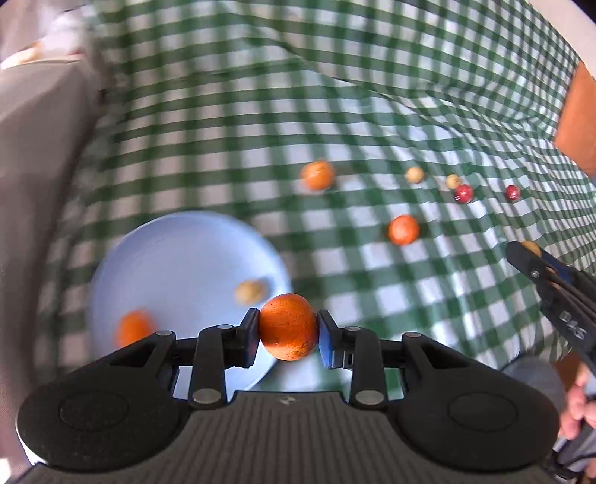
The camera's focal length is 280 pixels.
**Camera distance of pixel column 381, row 215?**
It's roughly 34.5 cm from the lens.

**Camera distance of pixel column 369, row 306?**
It's roughly 28.3 cm from the lens.

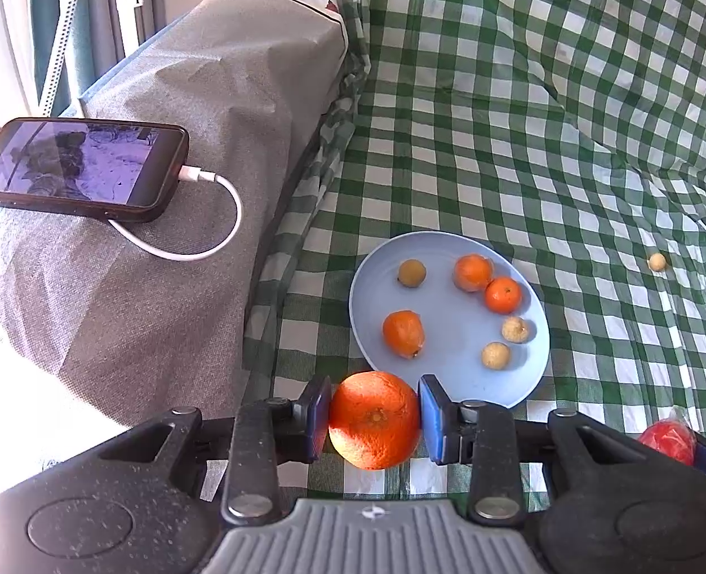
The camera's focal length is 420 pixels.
**Camera distance of pixel column 508, row 101?**
It's roughly 56.7 cm from the lens.

**Camera distance of pixel column 71, row 267?**
It's roughly 18.8 cm from the lens.

